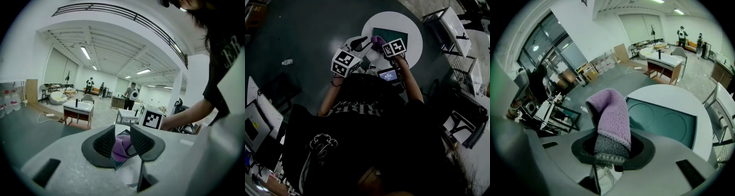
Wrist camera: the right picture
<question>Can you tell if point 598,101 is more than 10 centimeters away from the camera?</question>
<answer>No</answer>
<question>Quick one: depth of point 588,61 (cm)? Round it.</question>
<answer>247 centimeters</answer>
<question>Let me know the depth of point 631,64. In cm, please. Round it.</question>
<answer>229 centimeters</answer>
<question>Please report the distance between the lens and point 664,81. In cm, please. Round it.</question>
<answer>114 centimeters</answer>
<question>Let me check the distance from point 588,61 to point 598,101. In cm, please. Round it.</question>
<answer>327 centimeters</answer>
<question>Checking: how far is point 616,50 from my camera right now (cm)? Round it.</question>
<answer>244 centimeters</answer>
